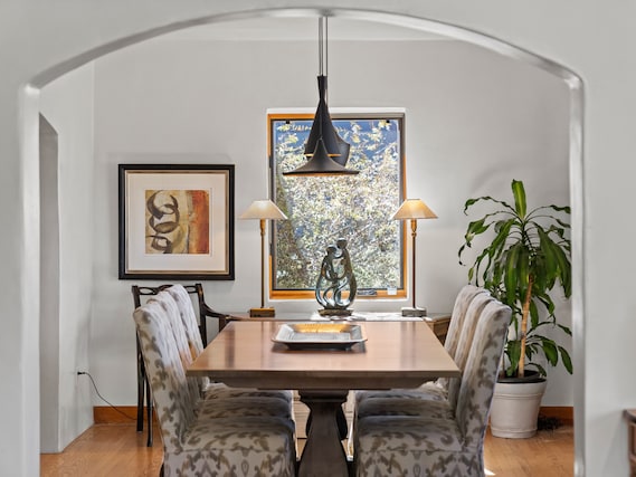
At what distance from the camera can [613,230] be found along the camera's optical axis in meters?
2.99

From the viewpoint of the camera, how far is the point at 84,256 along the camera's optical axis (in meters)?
5.70

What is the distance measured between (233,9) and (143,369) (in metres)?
3.08

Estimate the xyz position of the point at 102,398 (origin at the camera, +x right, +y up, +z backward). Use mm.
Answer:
(-1491, -1105, -5877)

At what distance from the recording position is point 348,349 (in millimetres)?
3684

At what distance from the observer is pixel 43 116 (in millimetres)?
4898

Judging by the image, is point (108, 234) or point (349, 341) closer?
point (349, 341)

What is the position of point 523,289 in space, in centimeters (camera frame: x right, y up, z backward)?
(128, -32, -526)

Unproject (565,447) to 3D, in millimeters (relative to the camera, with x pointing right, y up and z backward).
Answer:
(1502, -1271, -5124)

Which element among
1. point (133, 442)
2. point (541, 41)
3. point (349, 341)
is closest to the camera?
point (541, 41)

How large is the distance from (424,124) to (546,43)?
281 centimetres

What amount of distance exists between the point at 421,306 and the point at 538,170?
122 centimetres

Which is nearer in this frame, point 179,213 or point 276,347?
point 276,347

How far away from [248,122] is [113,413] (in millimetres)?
2218

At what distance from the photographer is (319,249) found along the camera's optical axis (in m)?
5.97

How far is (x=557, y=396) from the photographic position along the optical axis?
19.0 ft

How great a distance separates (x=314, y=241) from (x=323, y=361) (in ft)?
8.72

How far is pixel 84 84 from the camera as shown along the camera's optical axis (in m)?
5.69

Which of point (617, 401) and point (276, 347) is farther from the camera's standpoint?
point (276, 347)

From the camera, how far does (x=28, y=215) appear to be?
10.3 ft

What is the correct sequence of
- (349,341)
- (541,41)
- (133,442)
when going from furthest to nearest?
1. (133,442)
2. (349,341)
3. (541,41)

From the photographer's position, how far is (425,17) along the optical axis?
2992 millimetres

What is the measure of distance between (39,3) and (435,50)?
10.9 feet
